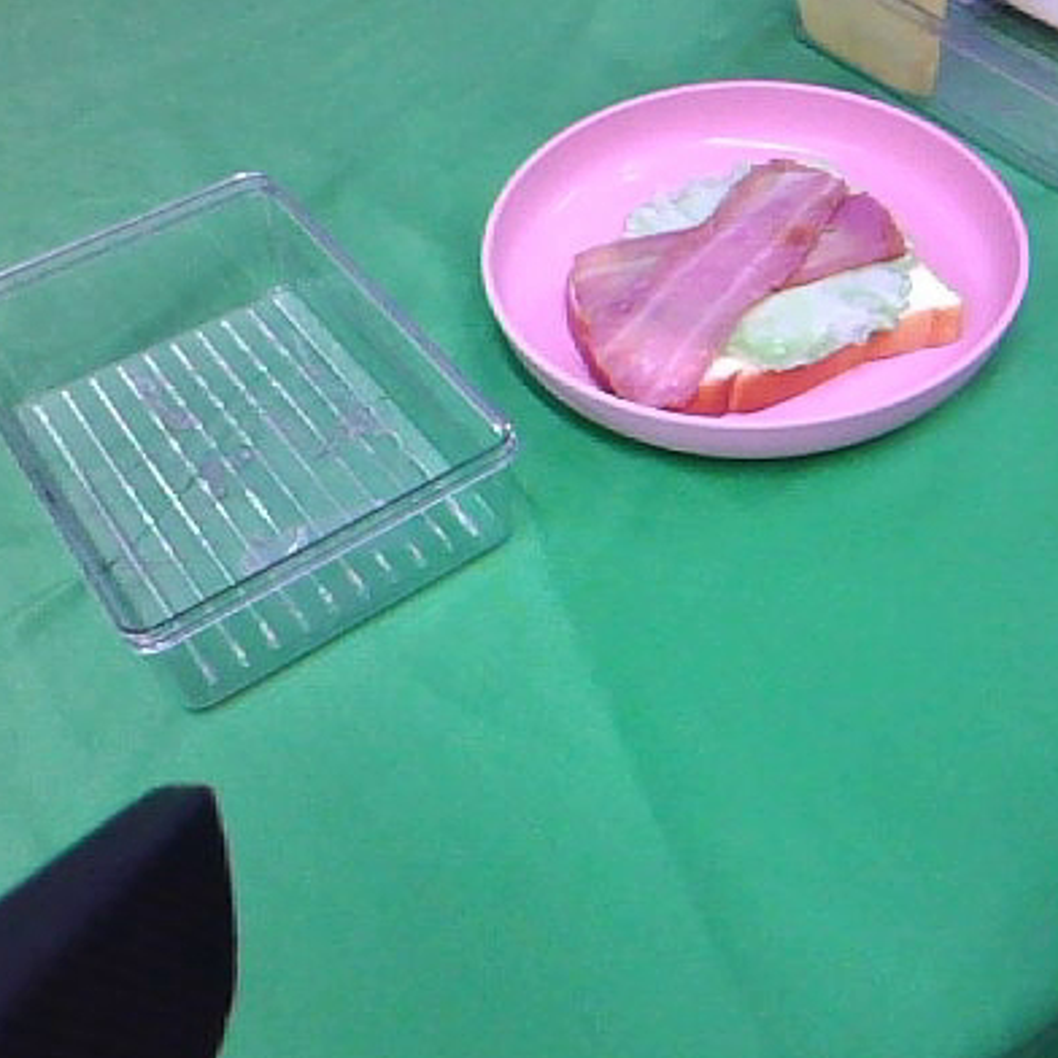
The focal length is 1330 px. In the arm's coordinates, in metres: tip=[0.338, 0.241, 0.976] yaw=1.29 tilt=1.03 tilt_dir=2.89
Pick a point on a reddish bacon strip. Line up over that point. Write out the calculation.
Reddish bacon strip: at (651, 303)
Going straight down, the gripper lands: below the picture
Offset right in the picture ≈ -0.005 m
Offset up in the picture ≈ 0.323 m
Picture right, in the arm's axes = (cos(yaw), sin(yaw)) = (cos(1.29), sin(1.29)) = (0.277, 0.961)
Picture up, in the arm's axes = (-sin(yaw), cos(yaw)) = (-0.961, 0.277)
Move = offset right × picture right + offset up × picture up = -0.005 × (0.277, 0.961) + 0.323 × (-0.961, 0.277) = (-0.312, 0.085) m
Goal = tip + move = (0.338, 0.241) + (-0.312, 0.085) = (0.026, 0.326) m
Distance to move = √((-0.312)² + 0.085²) = 0.323 m
Lined up to begin with (within 0.02 m)? 0.323 ≥ 0.02, so no
